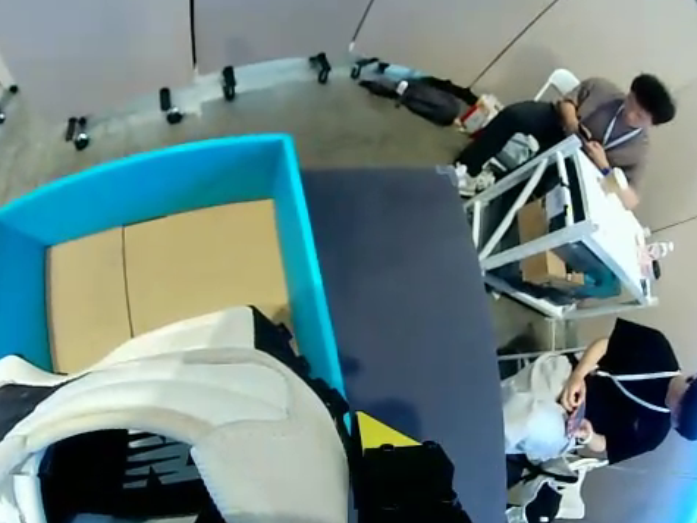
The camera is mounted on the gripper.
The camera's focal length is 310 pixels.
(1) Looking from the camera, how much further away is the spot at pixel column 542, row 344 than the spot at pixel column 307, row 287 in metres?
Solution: 1.24 m
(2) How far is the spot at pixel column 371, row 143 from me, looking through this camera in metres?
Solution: 1.50 m
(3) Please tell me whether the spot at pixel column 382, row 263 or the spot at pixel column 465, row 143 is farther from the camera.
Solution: The spot at pixel column 465, row 143
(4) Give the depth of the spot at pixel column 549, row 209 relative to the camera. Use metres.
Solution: 0.95 m
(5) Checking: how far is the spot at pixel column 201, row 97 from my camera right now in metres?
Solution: 1.27 m
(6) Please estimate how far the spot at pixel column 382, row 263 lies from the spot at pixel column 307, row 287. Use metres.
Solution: 0.18 m
